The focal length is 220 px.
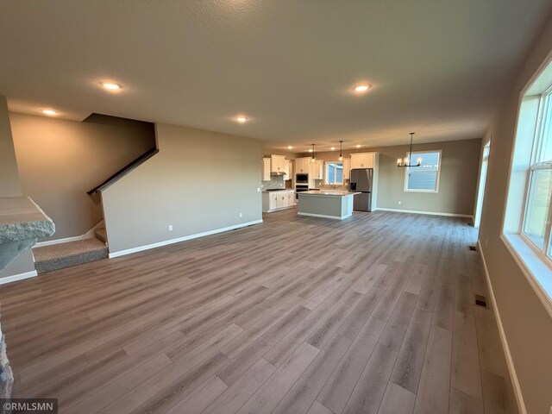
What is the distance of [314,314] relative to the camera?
2.39 meters

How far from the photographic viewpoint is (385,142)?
7.63 m

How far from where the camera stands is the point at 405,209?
8547 mm

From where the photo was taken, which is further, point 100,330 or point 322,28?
point 100,330

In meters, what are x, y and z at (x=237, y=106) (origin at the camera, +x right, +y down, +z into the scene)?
(-0.59, -1.56, 3.45)

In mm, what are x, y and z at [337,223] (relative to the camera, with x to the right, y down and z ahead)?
(1852, 505, 6695)

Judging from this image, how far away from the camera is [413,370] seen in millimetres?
1697

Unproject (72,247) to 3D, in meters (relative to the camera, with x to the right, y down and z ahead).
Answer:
(-3.74, 0.75, 4.11)

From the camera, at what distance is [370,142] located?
24.8 ft

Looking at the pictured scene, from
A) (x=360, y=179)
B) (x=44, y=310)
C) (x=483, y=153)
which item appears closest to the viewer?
(x=44, y=310)

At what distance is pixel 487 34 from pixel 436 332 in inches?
99.9

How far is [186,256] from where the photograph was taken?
4.11 m

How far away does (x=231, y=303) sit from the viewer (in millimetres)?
2592

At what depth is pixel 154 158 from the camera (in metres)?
4.51

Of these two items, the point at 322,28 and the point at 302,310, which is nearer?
the point at 322,28

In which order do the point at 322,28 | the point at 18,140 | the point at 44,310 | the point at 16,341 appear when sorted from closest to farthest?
the point at 322,28, the point at 16,341, the point at 44,310, the point at 18,140

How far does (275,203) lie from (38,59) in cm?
754

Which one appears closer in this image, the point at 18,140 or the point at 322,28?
the point at 322,28

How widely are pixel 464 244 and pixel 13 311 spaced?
7223mm

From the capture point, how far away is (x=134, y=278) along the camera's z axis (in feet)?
10.7

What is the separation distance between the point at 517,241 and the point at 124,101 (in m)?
5.00

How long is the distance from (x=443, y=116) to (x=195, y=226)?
18.4ft

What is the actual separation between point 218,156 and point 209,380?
4.91 metres
